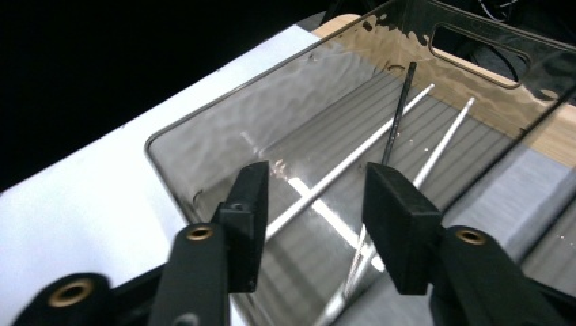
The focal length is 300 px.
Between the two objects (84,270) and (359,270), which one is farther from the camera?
(84,270)

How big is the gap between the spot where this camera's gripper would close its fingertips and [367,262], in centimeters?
12.0

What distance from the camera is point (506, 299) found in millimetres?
51

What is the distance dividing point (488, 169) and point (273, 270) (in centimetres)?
18.5

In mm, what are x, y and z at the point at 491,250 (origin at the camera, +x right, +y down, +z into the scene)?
(44, 19, 63)

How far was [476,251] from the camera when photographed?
6.3 cm

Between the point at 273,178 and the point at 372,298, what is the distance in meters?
0.118

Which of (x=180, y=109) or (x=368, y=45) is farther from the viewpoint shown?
(x=180, y=109)

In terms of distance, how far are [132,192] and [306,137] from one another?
0.165 m

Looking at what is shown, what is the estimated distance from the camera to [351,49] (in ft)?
0.876

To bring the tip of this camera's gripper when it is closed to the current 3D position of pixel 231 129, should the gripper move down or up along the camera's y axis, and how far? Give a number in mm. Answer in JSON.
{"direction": "up", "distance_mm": 33}

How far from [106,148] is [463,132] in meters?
0.342

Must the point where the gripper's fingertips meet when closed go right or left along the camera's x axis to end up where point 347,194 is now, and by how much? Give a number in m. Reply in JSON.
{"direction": "right", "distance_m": 0.038}

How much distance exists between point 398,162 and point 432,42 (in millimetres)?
122

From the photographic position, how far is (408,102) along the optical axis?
0.283 m

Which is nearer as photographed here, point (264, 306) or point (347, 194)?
point (264, 306)

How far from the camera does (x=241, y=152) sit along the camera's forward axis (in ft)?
0.834

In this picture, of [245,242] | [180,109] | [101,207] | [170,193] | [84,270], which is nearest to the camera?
[245,242]

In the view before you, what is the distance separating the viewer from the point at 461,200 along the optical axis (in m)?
0.221

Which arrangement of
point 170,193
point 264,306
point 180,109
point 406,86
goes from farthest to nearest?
point 180,109 → point 406,86 → point 264,306 → point 170,193

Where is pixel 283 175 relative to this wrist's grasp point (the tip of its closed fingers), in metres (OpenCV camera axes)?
(-0.013, 0.004, 0.141)

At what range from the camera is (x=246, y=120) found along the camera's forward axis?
237 millimetres

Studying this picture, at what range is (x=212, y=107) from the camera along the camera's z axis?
210mm

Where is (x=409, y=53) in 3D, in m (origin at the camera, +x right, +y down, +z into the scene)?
(0.123, -0.111, 0.298)

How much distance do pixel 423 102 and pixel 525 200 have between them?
0.383 ft

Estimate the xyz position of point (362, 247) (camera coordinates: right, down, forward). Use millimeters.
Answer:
(53, 60, 210)

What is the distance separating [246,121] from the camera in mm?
238
